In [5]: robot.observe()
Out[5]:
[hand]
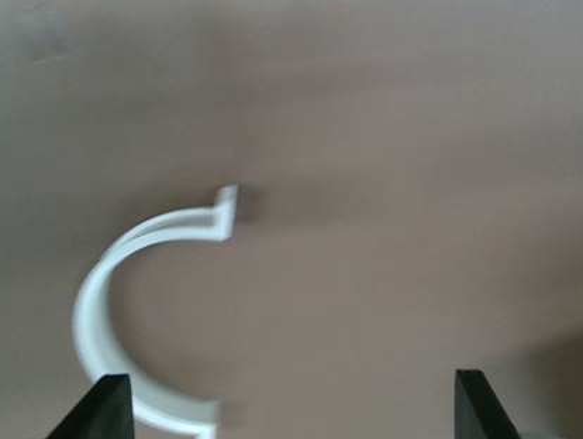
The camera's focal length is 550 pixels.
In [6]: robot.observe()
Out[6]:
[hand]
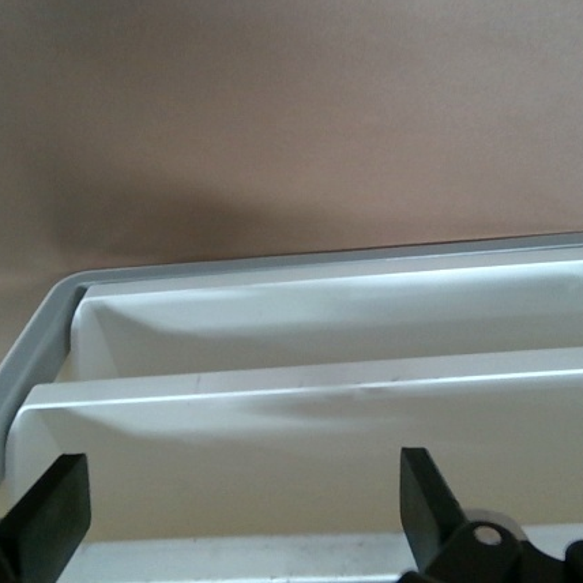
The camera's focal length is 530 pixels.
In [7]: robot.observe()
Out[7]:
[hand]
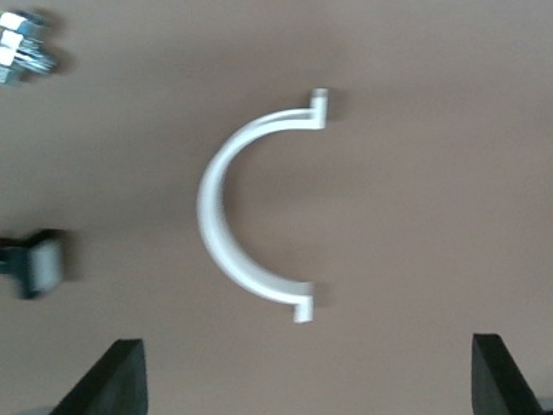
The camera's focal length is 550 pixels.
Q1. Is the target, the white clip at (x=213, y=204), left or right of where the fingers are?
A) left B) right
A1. A

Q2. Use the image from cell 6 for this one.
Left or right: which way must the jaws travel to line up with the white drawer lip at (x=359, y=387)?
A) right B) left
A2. A

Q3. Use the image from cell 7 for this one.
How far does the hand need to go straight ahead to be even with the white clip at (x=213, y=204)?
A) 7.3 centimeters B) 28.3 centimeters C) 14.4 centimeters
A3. B

